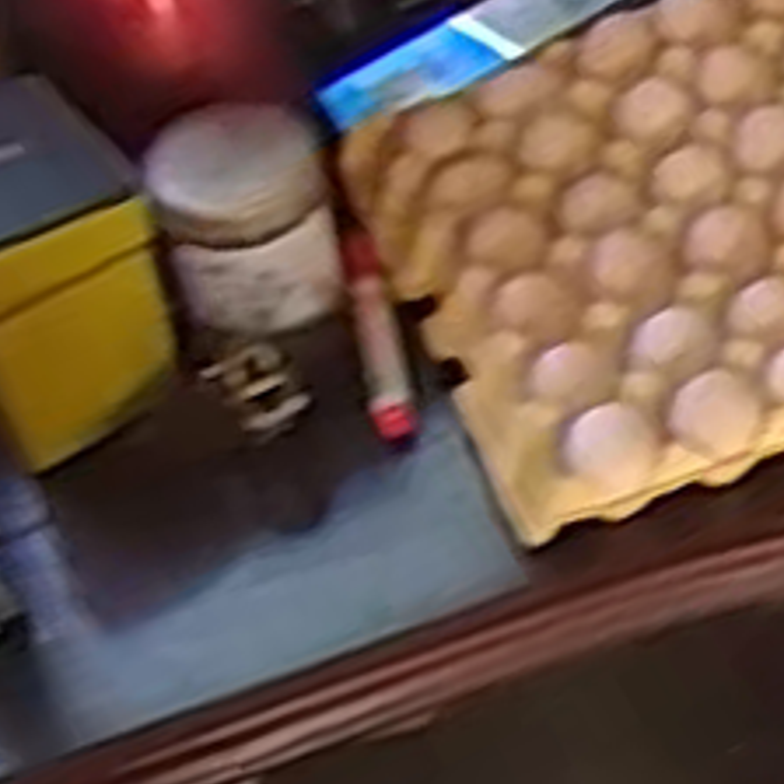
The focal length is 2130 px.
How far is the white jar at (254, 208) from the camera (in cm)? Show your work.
Endpoints: (242, 103), (242, 339)
Actual span: about 11.3 cm
Span in the image = 339 - 103 = 236 px
Depth = focal length * actual span / span in the image = 2130 * 11.3 / 236 = 102.0 cm
